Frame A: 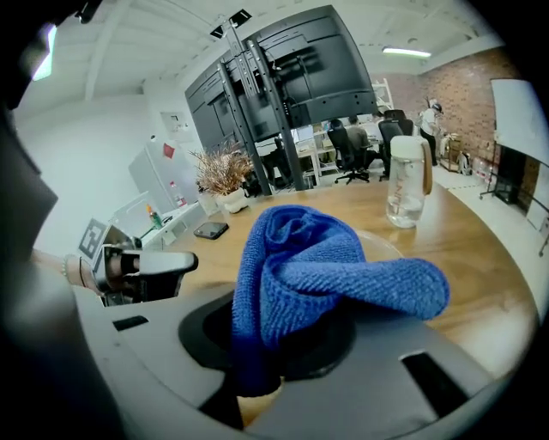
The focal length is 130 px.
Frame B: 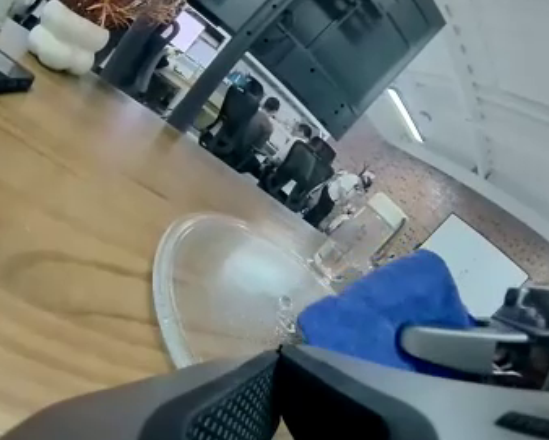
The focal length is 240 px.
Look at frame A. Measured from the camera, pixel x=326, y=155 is two hundred eighty-seven centimetres away.
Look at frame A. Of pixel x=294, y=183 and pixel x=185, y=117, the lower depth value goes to pixel x=294, y=183.
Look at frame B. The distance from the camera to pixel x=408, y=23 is sixty-six centimetres.
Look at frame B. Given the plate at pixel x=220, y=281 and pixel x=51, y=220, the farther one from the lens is the plate at pixel x=220, y=281.
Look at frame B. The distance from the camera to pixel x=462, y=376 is fourteen centimetres.
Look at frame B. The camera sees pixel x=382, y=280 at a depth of twenty centimetres.
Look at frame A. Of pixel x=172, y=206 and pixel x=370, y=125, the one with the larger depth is pixel x=370, y=125.
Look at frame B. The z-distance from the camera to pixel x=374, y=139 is four hundred seventeen centimetres.
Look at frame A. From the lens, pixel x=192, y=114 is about seventy-seven centimetres away.
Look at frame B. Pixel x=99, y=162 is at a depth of nineteen centimetres.
